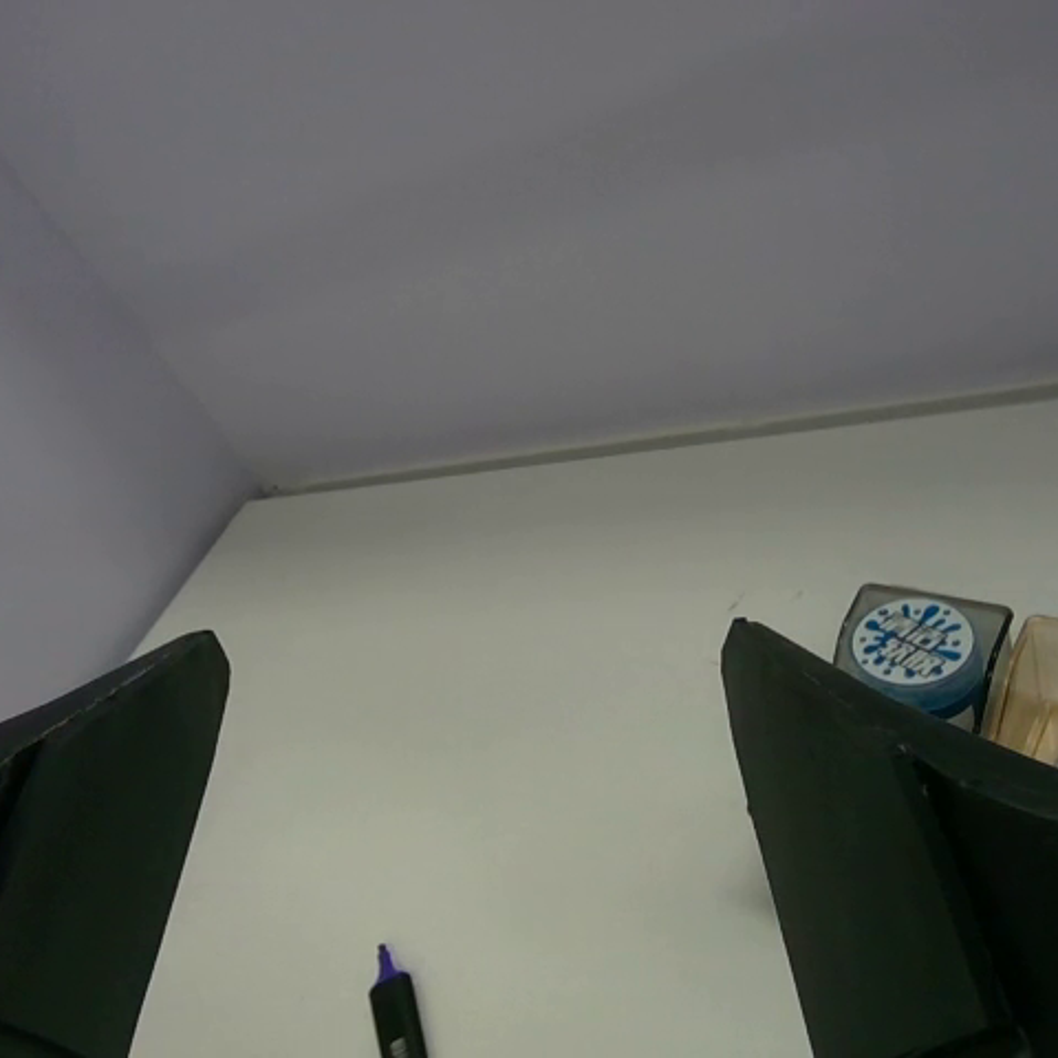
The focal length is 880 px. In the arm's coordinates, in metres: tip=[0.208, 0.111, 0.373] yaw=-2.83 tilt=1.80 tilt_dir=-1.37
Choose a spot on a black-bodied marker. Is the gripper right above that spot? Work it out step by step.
Black-bodied marker: at (393, 992)
Going straight down, the gripper lands: below the picture
Offset right in the picture ≈ -0.217 m
Offset up in the picture ≈ 0.137 m
Picture right, in the arm's axes = (cos(yaw), sin(yaw)) = (cos(-2.83), sin(-2.83)) = (-0.952, -0.307)
Picture up, in the arm's axes = (-sin(yaw), cos(yaw)) = (0.307, -0.952)
Move = offset right * picture right + offset up * picture up = -0.217 * (-0.952, -0.307) + 0.137 * (0.307, -0.952) = (0.249, -0.064) m
Target = tip + move = (0.208, 0.111) + (0.249, -0.064) = (0.457, 0.047) m
Length of the move = sqrt(0.249^2 + (-0.064)^2) = 0.257 m
Lined up (within 0.02 m)? 0.257 >= 0.02, so no
